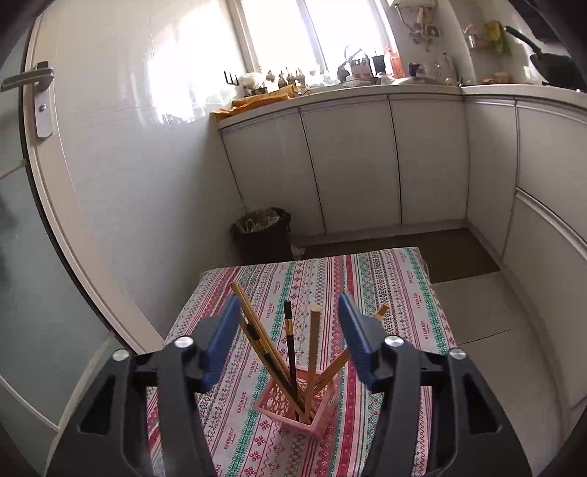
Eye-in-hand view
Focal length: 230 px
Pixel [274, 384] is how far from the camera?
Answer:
Looks like 239 mm.
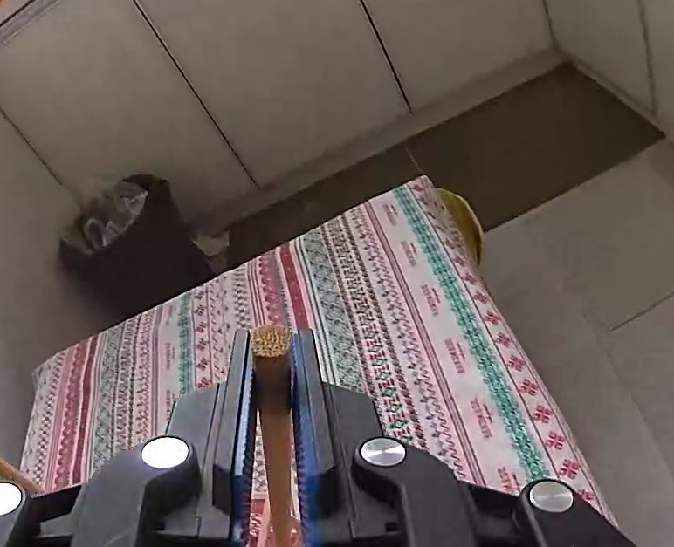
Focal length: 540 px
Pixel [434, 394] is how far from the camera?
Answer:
Looks like 477 mm.
